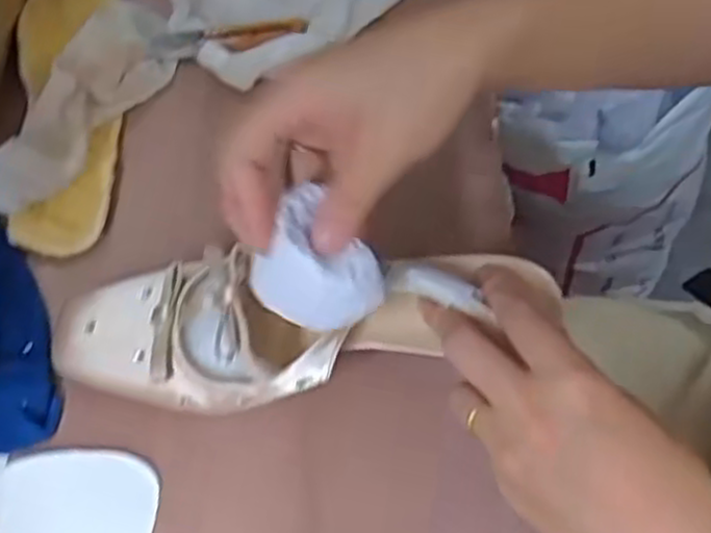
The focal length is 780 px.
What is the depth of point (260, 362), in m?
0.349
